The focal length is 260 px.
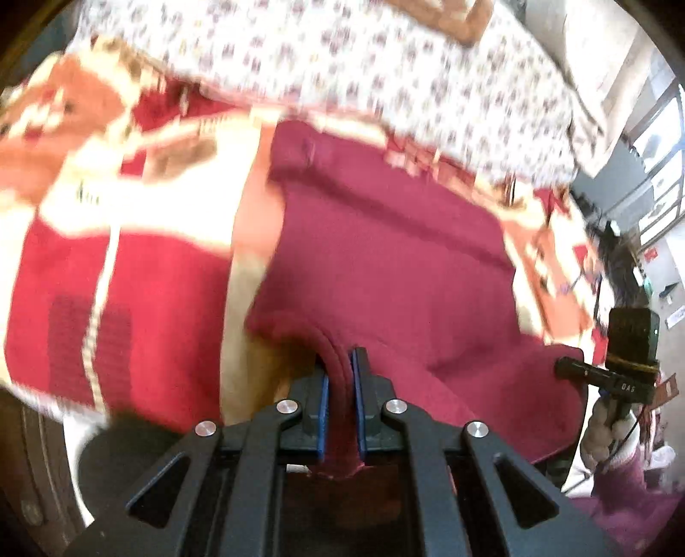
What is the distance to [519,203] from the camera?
22.42 inches

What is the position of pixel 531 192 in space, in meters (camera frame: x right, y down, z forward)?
(0.529, -0.267, 0.563)

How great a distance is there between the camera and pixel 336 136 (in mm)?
378

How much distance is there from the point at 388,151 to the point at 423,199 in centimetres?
16.8

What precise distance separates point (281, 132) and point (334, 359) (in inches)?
12.41

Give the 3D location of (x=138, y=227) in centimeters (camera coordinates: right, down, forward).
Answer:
(-19.2, -5.7, 18.8)

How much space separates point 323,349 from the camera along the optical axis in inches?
4.06

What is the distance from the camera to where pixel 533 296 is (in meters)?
0.41

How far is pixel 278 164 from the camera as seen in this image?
26.7cm

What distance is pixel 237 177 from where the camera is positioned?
267mm

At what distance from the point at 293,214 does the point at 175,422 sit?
220 millimetres

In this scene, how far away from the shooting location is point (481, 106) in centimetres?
48.6

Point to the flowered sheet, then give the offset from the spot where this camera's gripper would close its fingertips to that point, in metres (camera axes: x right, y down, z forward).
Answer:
(342, 64), offset (0.000, -0.465, 0.243)

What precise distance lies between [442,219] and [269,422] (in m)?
0.35

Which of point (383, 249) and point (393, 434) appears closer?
point (393, 434)

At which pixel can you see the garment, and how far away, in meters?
[385,257], 0.279 meters

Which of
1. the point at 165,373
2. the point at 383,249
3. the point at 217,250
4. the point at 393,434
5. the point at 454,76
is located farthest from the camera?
the point at 454,76

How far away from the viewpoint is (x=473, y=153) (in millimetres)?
542

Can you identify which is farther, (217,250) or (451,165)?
(451,165)
